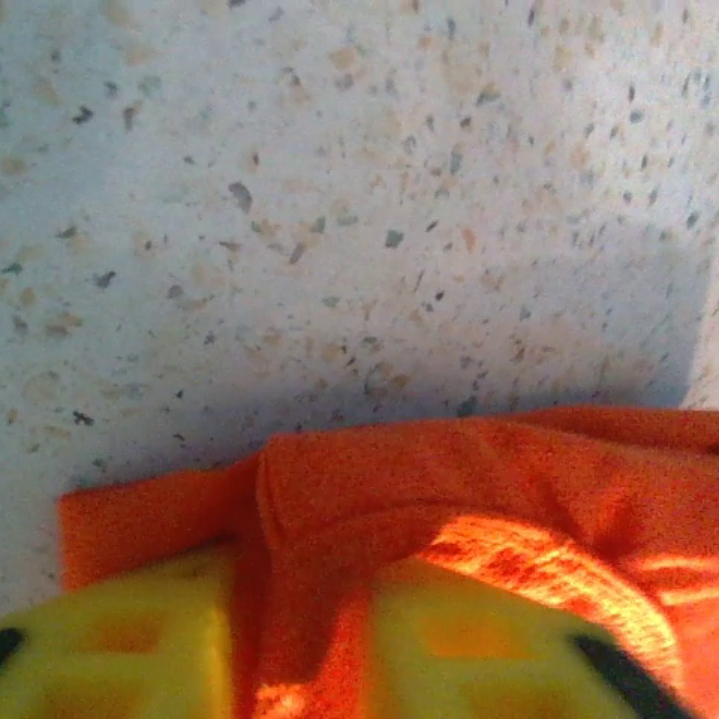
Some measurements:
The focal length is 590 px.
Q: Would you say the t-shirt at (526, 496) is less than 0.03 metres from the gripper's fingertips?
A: Nope.
